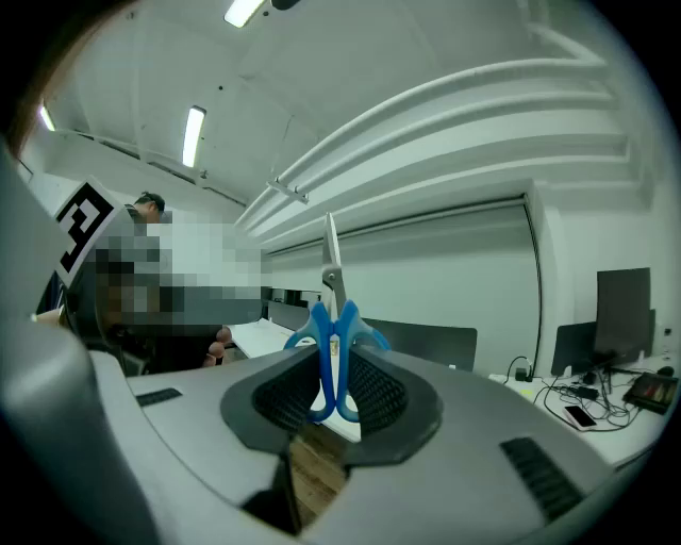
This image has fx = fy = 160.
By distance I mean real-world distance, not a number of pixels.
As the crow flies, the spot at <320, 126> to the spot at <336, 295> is 8.5 ft.
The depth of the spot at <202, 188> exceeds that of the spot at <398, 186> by 6.0 ft.
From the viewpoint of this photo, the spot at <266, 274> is 9.2 ft away.
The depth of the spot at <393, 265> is 4.2 ft.
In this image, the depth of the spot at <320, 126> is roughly 5.8 ft.
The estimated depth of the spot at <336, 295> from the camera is 0.4 ft.
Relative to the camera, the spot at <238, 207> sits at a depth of 11.6 ft.
